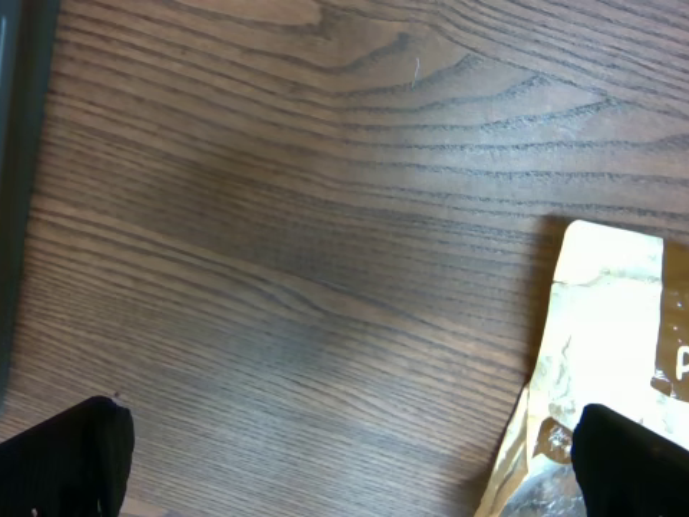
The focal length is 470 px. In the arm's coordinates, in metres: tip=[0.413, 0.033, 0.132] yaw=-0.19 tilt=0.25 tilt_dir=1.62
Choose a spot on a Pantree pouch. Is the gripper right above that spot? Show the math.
Pantree pouch: at (669, 345)
Going straight down, the gripper lands at: (363, 268)
Offset right in the image: about 0.128 m
Offset up in the image: about -0.021 m
Image right, in the arm's axes = (cos(yaw), sin(yaw)) = (cos(-0.19), sin(-0.19)) = (0.982, -0.189)
Image up, in the arm's axes = (-sin(yaw), cos(yaw)) = (0.189, 0.982)
Move = offset right * image right + offset up * image up = 0.128 * (0.982, -0.189) + (-0.021) * (0.189, 0.982) = (0.122, -0.045) m
Goal = tip + move = (0.413, 0.033) + (0.122, -0.045) = (0.535, -0.012) m
Length of the move = sqrt(0.122^2 + (-0.045)^2) = 0.130 m
Lined up (within 0.02 m)? 0.130 >= 0.02, so no
